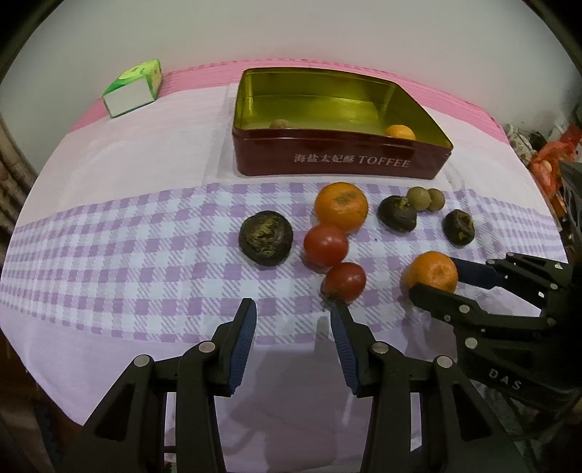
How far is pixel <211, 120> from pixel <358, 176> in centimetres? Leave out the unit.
19.8
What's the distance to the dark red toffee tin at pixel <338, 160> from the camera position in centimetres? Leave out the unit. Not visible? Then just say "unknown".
19.3
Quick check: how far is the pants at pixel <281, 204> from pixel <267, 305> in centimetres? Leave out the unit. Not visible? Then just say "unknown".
unknown
